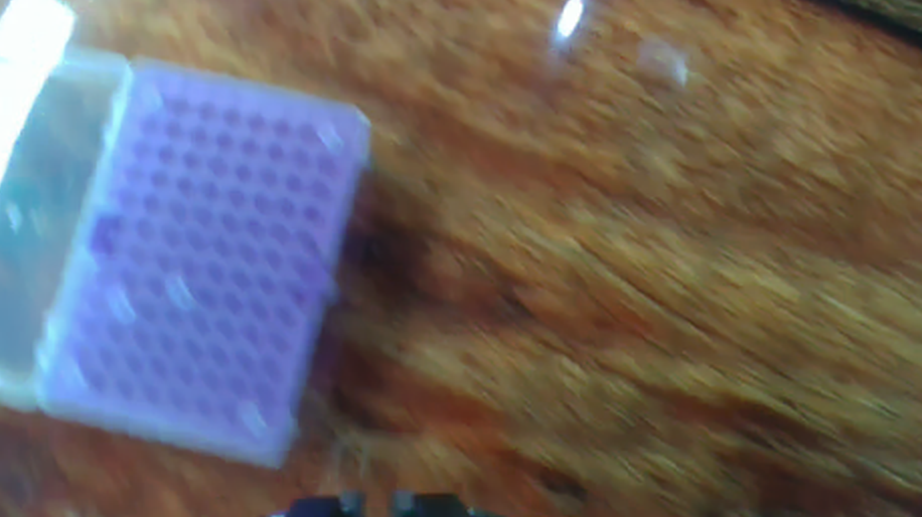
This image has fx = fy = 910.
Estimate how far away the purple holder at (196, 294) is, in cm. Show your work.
True size ≈ 12.3 cm
Edge pixels: (159, 439), (249, 82)
Size in the image = √((249 - 159)² + (439 - 82)²) = 368 px
Distance from the camera = focal length × true size / size in the image = 910 × 12.3 / 368 = 30.4 cm
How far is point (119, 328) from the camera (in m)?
0.301
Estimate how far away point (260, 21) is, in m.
0.357
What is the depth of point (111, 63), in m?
0.356
